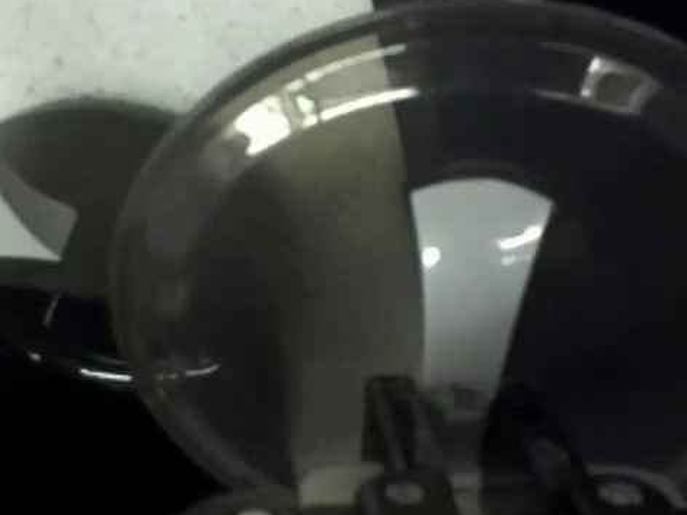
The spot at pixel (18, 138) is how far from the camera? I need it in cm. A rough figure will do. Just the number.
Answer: 25
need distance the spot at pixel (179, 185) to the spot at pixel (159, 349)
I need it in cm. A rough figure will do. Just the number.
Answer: 3
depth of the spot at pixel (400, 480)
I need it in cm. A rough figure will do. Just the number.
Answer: 13
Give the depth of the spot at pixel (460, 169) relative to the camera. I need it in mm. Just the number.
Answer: 166
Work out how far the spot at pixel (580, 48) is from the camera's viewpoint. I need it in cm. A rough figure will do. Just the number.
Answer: 16
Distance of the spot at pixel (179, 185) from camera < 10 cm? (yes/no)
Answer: No.
